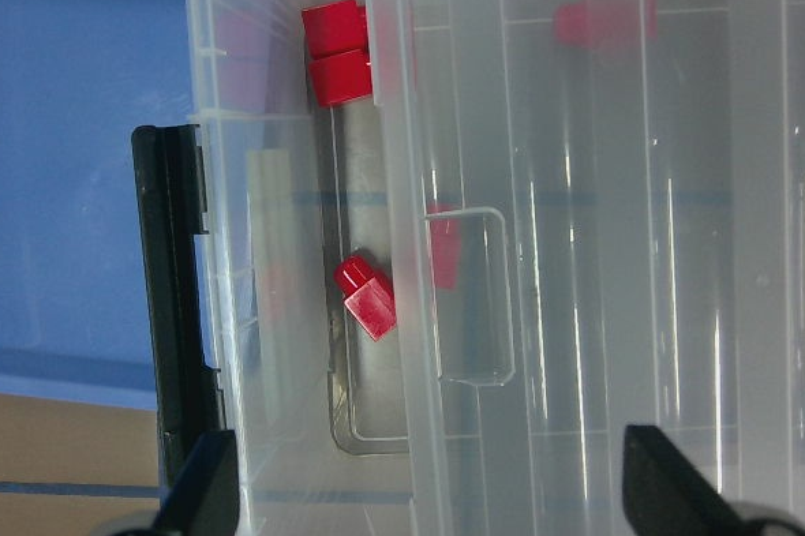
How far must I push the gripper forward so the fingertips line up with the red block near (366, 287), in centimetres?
27.9 cm
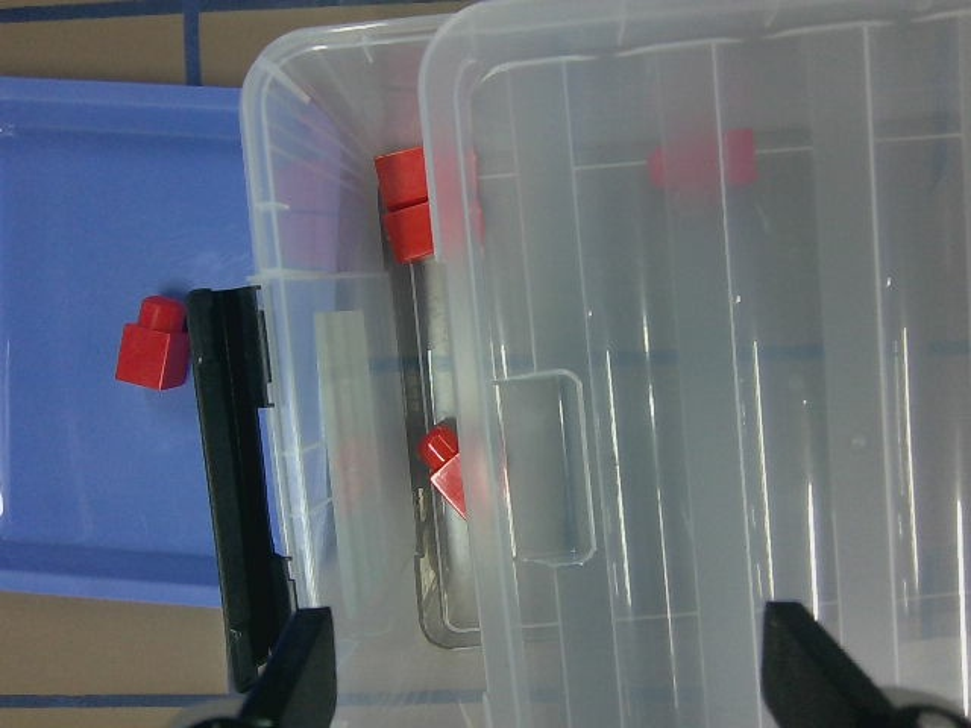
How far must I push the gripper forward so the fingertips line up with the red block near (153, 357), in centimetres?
28.5 cm
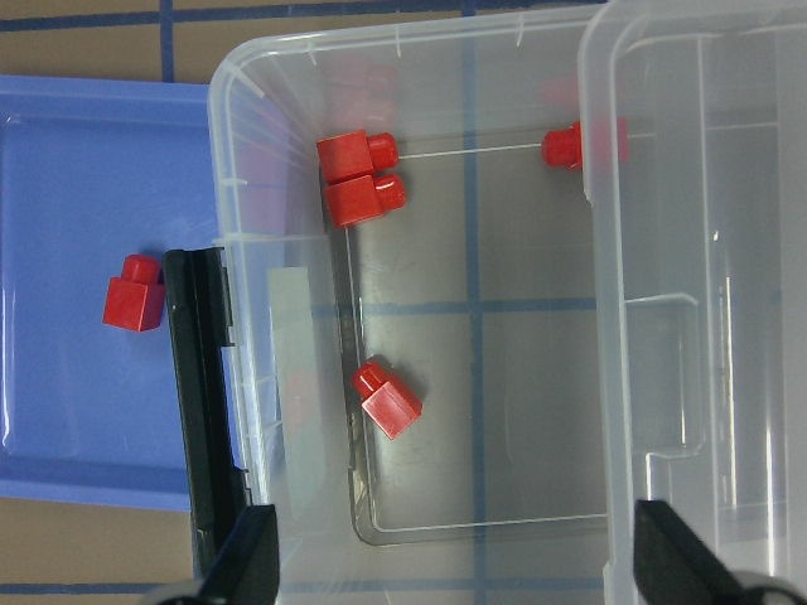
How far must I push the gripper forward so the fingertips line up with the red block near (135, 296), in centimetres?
28.9 cm
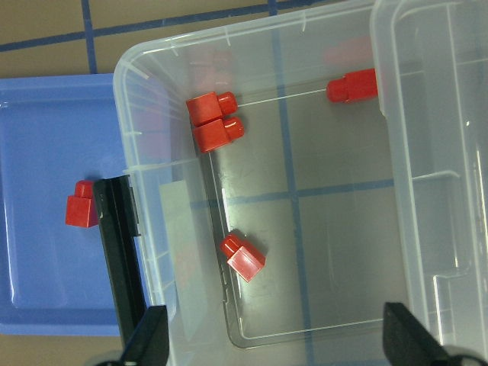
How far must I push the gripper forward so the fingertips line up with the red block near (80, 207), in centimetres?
27.7 cm
